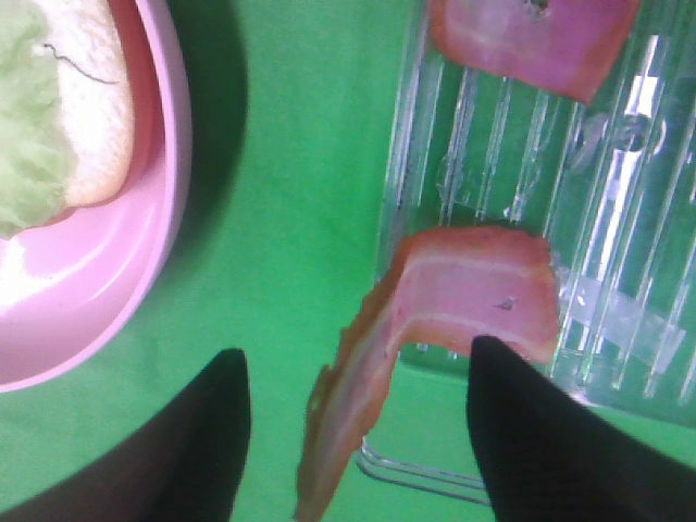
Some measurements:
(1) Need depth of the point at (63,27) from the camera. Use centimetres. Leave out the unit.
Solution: 16.1
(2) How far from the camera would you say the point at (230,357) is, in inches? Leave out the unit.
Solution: 4.4
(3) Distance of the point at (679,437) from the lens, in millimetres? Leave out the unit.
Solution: 192
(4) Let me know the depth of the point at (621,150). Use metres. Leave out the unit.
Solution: 0.166
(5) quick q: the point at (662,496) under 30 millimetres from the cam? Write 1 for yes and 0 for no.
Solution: 0
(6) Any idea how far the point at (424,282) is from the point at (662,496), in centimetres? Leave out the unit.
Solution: 11.5
